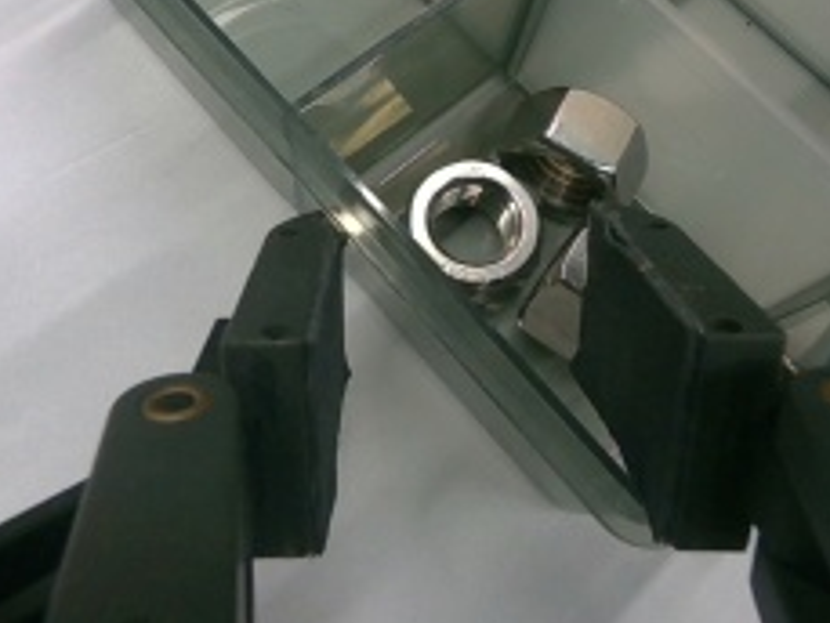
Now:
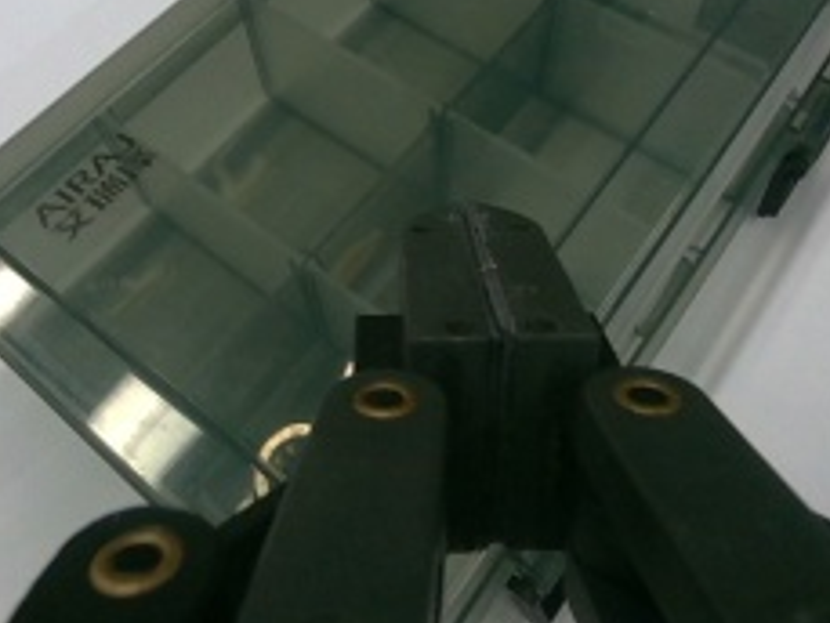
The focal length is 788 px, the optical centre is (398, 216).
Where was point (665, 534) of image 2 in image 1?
on the gripper
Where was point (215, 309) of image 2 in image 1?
[360, 10]
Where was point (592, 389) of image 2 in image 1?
on the gripper
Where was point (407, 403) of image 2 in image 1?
on the gripper
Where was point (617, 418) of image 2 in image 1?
on the gripper
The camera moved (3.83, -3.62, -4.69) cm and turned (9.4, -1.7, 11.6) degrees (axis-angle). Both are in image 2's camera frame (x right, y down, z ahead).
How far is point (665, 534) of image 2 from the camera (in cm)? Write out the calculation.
Same point in image 1: it moves with the camera, so can't triangulate
Estimated depth ~ 5.5 cm
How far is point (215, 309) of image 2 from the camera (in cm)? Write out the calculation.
Same point in image 1: (360, 10)
Lens distortion: small
Without the rotation = (360, 10) rotated by (-9.4, 1.7, -11.6) degrees = (357, 152)
Disparity in y = 152 - 309 = -157 px
Pixels from centre = 152 - 216 = -64 px
Depth = (focal length * move down - pixels from centre * move ahead) / disparity = (788 * (-3.62) - (-64) * (-4.69)) / (-157) = (-2852.56 - 300.16) / (-157) = -3152.72 / (-157) = 20.1 cm
